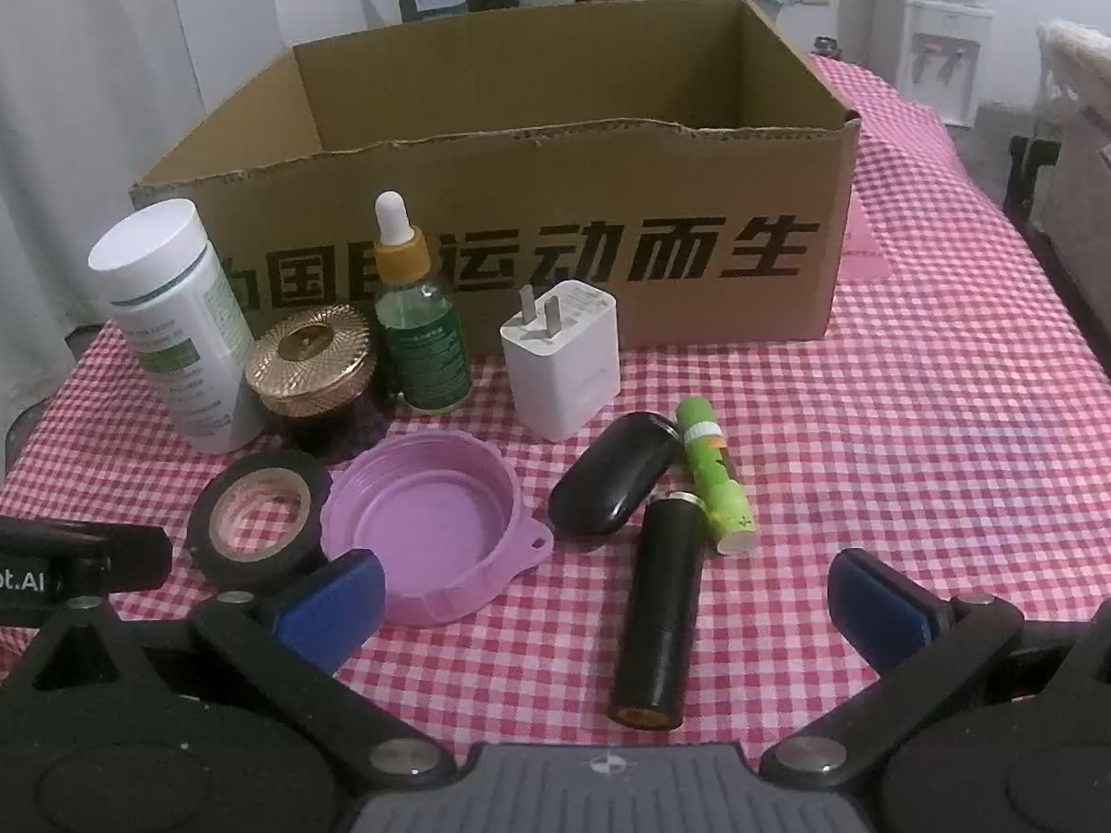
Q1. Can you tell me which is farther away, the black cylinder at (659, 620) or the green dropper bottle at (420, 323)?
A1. The green dropper bottle

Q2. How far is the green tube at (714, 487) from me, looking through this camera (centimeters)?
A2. Roughly 23.5 centimeters

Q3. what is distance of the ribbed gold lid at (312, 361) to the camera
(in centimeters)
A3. Roughly 25.1 centimeters

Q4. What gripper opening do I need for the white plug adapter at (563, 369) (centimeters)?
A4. Roughly 4.5 centimeters

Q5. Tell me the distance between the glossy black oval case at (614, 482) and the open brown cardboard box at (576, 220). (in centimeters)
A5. Roughly 9.9 centimeters

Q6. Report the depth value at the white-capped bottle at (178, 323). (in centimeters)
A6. Roughly 22.9 centimeters

